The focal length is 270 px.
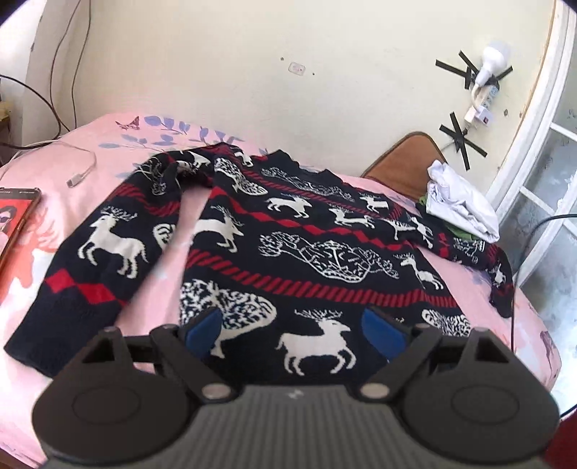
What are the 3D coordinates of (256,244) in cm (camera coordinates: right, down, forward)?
(-3.7, -0.4, 26.1)

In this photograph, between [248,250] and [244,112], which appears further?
[244,112]

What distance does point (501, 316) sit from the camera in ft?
1.197

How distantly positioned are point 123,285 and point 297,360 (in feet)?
0.431

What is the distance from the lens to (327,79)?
49.8 cm

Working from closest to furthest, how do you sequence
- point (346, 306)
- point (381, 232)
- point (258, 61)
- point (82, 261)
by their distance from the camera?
point (82, 261) → point (346, 306) → point (381, 232) → point (258, 61)

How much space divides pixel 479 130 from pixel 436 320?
2.184ft

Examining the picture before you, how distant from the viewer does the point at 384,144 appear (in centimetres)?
60.6

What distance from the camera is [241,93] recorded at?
19.51 inches

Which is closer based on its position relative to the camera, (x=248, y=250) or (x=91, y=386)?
(x=91, y=386)

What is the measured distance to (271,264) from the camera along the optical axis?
0.245 metres

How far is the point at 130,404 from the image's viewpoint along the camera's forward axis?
48 mm

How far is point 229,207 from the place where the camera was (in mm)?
279

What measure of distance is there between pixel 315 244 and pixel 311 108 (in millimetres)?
384

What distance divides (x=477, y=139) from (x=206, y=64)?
2.436ft

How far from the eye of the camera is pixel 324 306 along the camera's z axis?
8.96 inches

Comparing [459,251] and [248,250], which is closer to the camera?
[248,250]

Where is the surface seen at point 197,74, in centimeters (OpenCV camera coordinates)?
(-20.4, -36.5, 45.3)

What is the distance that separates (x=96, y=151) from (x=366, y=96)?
0.549m

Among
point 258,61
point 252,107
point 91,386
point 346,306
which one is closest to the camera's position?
point 91,386

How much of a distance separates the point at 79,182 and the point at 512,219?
41.76 inches

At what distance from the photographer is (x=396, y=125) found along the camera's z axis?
0.576 meters

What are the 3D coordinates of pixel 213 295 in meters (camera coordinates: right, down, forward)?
(-0.054, 0.031, 0.173)
